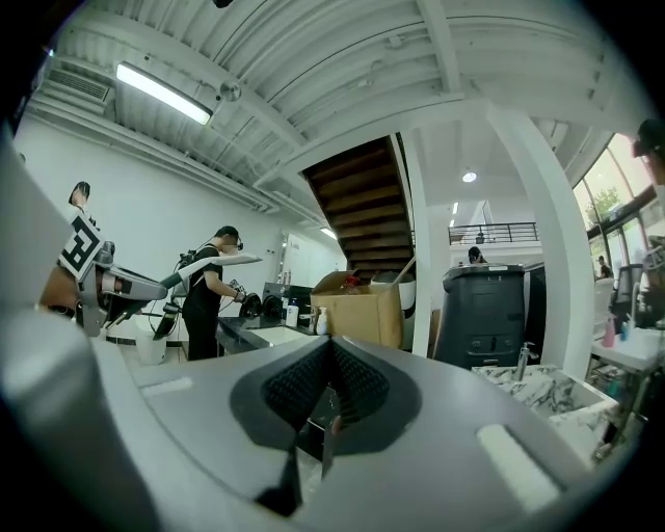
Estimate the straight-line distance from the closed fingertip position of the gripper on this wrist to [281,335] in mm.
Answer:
927

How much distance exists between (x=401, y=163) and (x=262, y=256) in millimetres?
2820

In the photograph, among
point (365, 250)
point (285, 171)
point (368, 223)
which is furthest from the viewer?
point (365, 250)

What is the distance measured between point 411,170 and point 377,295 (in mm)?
1024

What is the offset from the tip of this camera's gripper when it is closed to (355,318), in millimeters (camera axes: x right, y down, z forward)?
(142, 274, 756)

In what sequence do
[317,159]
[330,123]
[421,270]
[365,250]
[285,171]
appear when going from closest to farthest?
[421,270], [330,123], [317,159], [285,171], [365,250]

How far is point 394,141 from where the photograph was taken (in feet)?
4.913

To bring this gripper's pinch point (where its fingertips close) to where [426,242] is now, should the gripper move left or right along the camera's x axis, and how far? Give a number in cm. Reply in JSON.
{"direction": "right", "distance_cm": 62.6}

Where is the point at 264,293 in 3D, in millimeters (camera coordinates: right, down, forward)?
(-843, 401, 1846)

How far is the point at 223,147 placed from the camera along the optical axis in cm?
166.2

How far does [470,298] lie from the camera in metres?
0.779

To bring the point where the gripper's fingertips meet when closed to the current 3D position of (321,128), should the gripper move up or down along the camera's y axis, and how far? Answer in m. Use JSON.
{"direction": "up", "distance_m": 1.585}

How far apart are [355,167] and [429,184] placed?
3.660m

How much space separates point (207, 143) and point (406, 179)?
9.363 feet

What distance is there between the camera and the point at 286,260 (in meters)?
3.349

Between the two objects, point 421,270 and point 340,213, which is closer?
point 421,270

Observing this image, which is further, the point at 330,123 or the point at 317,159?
the point at 317,159

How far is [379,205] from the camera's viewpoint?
211.5cm

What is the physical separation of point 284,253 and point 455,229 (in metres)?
6.209

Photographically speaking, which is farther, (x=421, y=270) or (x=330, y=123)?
(x=330, y=123)

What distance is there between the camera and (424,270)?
3.005 feet

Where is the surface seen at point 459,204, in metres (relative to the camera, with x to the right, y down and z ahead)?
(4.742, -2.130, 4.721)

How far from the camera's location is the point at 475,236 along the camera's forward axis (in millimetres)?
4644

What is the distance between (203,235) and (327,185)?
212.6 centimetres

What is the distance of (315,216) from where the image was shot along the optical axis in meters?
3.189

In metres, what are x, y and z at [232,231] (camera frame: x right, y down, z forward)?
(-0.929, -0.281, 1.307)

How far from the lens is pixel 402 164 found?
1767mm
